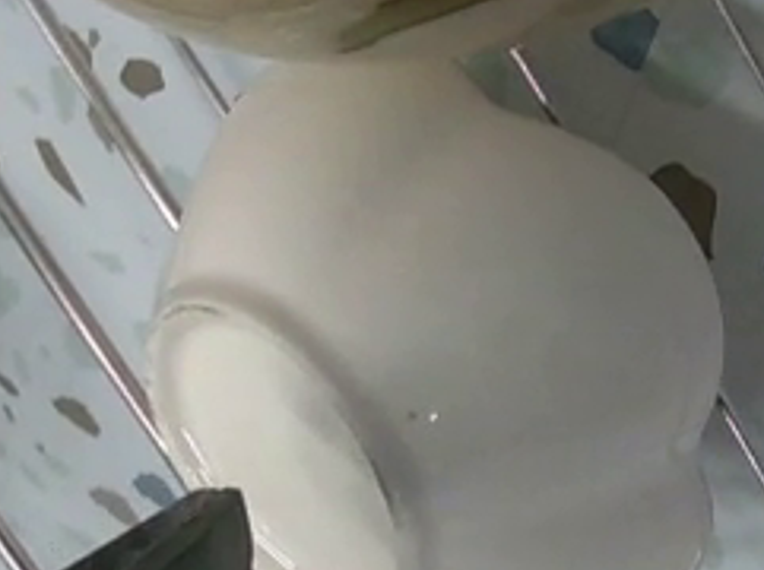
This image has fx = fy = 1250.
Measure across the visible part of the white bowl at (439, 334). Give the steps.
Actual span ≈ 7.5 cm
Opposite edges: (158, 329), (717, 371)
Span in the image = √((717 − 158)² + (371 − 329)²) = 561 px
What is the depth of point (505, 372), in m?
0.145
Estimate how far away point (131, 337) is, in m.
0.307
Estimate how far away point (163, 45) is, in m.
0.247
